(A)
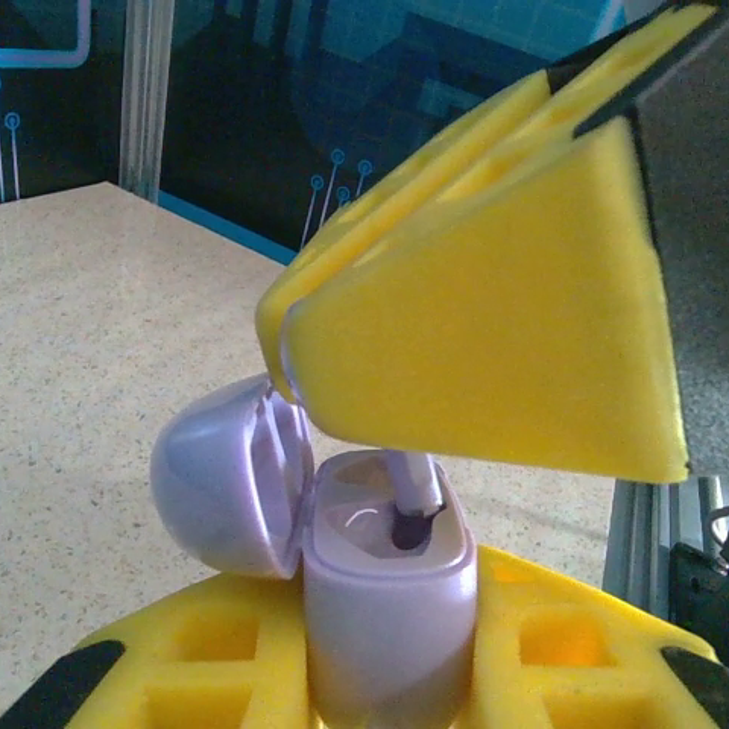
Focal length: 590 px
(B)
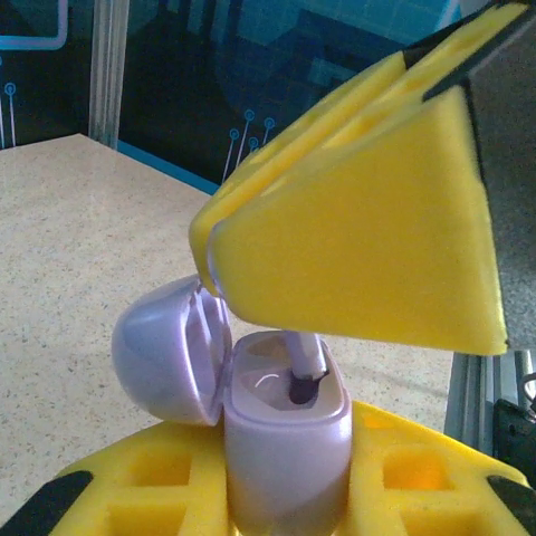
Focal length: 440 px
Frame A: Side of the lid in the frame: left.
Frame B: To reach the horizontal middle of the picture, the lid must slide right.
